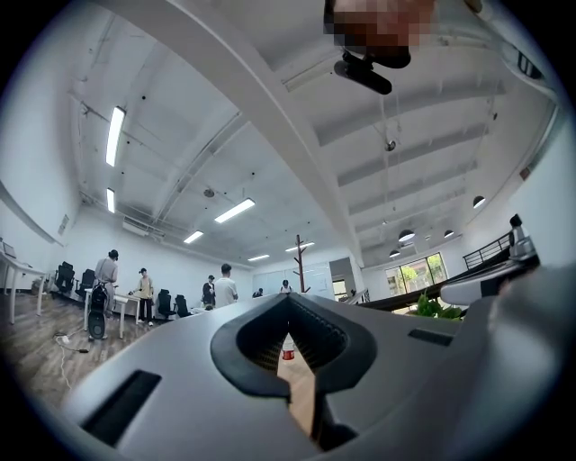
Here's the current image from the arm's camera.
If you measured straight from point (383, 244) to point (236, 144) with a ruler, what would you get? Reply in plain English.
About 7.28 meters apart.
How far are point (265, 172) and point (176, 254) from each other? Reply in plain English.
Close to 4.62 meters.
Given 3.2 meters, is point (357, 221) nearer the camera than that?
no
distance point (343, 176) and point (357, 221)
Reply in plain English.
Around 2.42 meters, point to point.
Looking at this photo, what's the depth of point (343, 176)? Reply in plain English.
I'd say 3.35 meters.
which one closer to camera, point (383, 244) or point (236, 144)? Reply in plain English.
It's point (236, 144).
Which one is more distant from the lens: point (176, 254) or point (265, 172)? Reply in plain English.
Point (176, 254), it's more distant.
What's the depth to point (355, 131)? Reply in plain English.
I'd say 2.01 meters.
